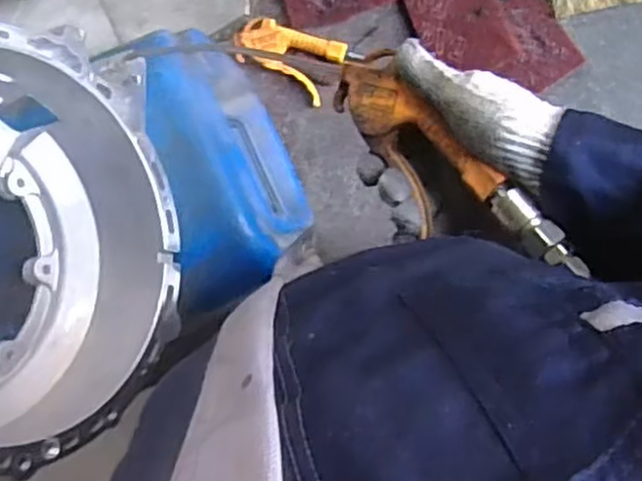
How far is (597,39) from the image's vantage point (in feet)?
2.734

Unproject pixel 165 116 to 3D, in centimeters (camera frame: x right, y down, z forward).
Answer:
(-14.6, -12.0, 70.0)

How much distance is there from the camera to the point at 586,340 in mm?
213

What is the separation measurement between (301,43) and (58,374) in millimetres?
472

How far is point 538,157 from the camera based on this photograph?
378 mm

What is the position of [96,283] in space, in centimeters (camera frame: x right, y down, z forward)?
(-21.0, 3.8, 72.2)

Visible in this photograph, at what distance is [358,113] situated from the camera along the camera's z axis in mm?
458

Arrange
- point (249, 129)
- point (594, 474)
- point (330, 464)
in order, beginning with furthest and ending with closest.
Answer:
point (249, 129) → point (330, 464) → point (594, 474)

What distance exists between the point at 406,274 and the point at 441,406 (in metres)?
0.119

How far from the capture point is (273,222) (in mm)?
744

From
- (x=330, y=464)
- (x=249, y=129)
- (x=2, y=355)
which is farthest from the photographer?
(x=249, y=129)

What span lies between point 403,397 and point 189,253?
51.5 cm

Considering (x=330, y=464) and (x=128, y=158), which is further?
(x=128, y=158)

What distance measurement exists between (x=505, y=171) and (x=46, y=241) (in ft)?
1.598

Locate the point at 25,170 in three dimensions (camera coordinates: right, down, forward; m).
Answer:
(-0.271, -0.068, 0.704)

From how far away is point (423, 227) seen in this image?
43.4 cm

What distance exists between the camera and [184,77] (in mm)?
706

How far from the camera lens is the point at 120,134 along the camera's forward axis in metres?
0.664

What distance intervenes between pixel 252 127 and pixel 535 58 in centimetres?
34.5

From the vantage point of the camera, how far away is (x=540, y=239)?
0.379 m

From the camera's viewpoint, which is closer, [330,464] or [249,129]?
[330,464]

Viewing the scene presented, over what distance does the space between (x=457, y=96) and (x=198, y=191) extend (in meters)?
0.360
